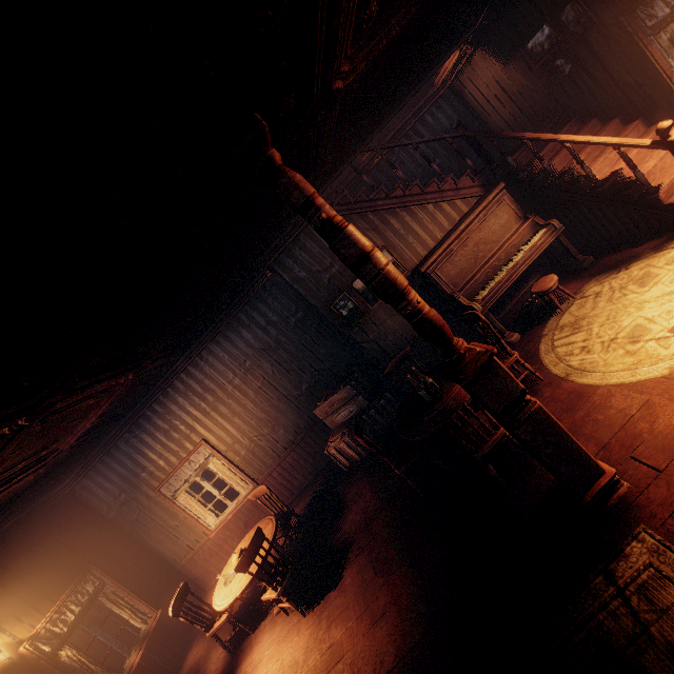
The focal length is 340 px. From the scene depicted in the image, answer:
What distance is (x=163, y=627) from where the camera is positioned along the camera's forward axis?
6.43 meters

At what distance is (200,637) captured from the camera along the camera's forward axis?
6363mm

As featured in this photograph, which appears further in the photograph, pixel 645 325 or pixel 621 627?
pixel 645 325

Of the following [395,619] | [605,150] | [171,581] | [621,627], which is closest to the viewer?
[621,627]

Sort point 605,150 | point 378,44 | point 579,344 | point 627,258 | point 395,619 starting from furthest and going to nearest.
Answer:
point 605,150
point 627,258
point 579,344
point 395,619
point 378,44

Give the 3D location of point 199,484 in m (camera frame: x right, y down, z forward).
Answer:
(-10.93, 11.77, 26.80)

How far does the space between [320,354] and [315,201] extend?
5.33 meters

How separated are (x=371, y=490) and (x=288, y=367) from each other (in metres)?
3.13

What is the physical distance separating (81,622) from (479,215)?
373 inches

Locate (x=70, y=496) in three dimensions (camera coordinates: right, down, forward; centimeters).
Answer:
(-565, 338, 714)

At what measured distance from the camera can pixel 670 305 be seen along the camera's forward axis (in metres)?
3.62

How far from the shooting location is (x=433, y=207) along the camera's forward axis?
6.13 meters

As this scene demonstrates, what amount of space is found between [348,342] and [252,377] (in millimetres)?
2244

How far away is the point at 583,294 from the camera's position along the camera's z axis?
16.1 feet

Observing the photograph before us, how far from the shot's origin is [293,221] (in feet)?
18.5

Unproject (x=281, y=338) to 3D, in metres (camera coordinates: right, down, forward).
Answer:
(-1.21, 0.03, 7.38)

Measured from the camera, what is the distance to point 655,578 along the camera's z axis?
7.16ft

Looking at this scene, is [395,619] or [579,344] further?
[579,344]

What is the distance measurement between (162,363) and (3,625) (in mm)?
4226

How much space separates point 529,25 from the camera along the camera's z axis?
5152mm

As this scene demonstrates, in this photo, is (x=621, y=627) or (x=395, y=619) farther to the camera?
(x=395, y=619)

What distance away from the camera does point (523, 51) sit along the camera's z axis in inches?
215

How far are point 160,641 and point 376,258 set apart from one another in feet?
26.4
